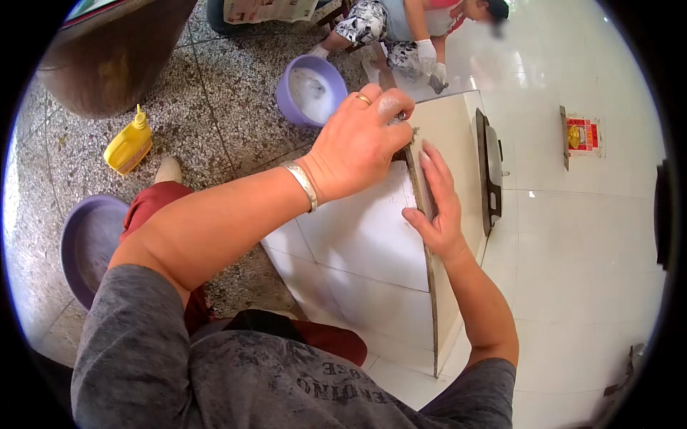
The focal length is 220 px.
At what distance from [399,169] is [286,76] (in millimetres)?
670

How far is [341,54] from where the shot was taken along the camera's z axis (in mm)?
1081

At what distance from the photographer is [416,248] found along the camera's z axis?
0.33m

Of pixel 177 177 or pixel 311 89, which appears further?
pixel 311 89

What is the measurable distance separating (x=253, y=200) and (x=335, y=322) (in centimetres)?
67.4

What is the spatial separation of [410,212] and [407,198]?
3.5cm

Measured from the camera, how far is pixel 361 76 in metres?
1.24

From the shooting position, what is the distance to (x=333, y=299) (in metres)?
0.65

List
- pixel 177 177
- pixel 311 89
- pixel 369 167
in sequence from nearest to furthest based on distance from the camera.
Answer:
pixel 369 167
pixel 177 177
pixel 311 89

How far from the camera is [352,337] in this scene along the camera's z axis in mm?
564

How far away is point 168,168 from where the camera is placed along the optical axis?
512 millimetres

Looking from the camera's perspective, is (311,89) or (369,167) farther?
(311,89)

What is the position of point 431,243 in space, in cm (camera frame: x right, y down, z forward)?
(12.8, 3.9, 28.3)

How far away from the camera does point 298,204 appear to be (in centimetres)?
21.9

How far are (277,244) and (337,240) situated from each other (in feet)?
0.99

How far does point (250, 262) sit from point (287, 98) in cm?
63.8

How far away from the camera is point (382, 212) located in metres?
0.34

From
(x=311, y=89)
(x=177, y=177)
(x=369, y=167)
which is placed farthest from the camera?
(x=311, y=89)

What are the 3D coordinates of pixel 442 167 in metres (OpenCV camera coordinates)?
(0.146, -0.067, 0.278)

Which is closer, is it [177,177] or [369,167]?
[369,167]

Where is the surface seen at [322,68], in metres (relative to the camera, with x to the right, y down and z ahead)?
(-0.069, -0.669, 0.837)

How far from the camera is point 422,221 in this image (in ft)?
0.91

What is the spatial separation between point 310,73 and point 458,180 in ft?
2.52
